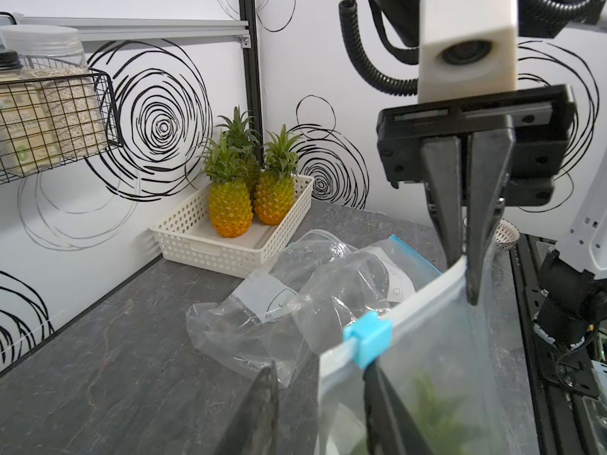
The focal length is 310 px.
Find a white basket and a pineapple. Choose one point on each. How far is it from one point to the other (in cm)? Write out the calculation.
White basket: at (191, 242), depth ≈ 60.3 cm
Pineapple: at (274, 191), depth ≈ 73.4 cm
Gap across the image ≈ 17.4 cm
Depth gap = 73.4 - 60.3 = 13.1 cm
Distance = √(gap across the image² + depth gap²) = √(17.4² + 13.1²) = 21.8 cm
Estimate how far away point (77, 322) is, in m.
0.528
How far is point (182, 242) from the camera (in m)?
0.609
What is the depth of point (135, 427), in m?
0.393
